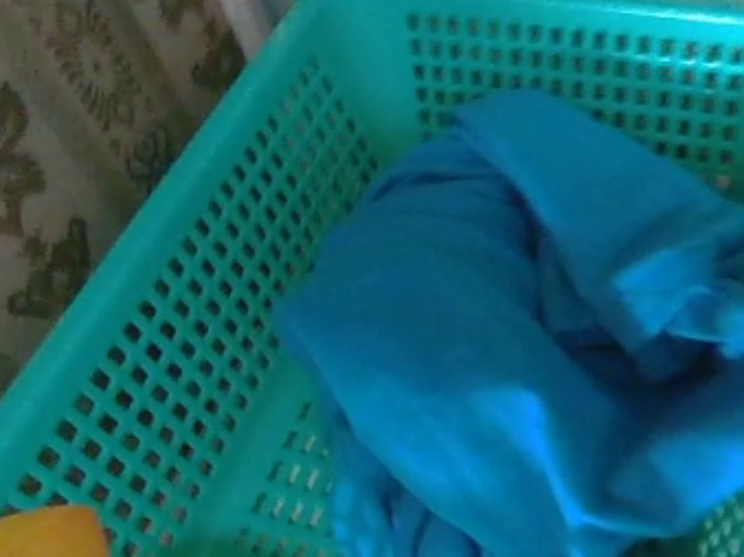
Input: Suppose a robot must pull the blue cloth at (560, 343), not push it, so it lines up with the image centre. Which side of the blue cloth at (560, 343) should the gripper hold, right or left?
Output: Left.
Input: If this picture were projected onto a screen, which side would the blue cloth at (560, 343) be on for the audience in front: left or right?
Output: Right.
